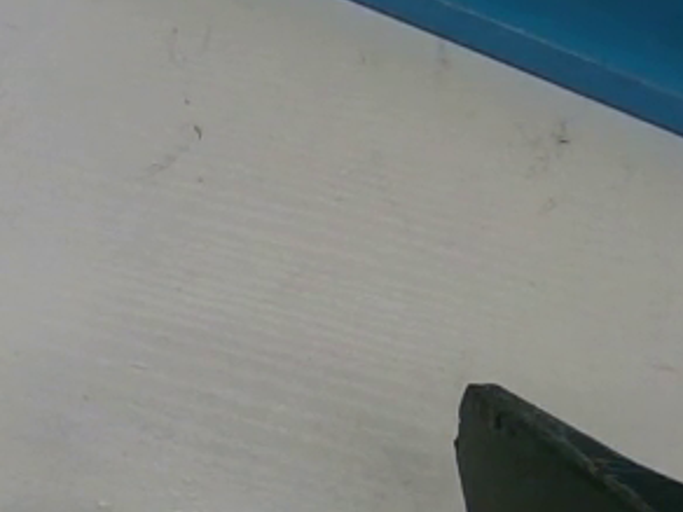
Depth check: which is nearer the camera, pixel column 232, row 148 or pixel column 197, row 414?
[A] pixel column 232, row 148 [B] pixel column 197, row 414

B

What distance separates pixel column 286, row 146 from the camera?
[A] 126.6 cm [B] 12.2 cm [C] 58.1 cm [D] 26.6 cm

D

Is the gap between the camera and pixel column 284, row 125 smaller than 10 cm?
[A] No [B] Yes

A

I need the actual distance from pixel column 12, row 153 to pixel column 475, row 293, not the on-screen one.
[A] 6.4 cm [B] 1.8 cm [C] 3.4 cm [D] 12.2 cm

D

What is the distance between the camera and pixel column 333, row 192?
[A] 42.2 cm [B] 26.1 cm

B

